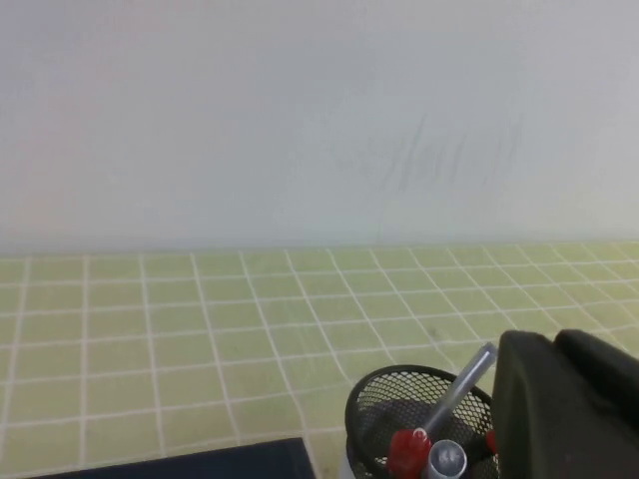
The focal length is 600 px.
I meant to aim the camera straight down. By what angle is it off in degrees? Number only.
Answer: 60
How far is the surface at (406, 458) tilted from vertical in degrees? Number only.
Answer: 18
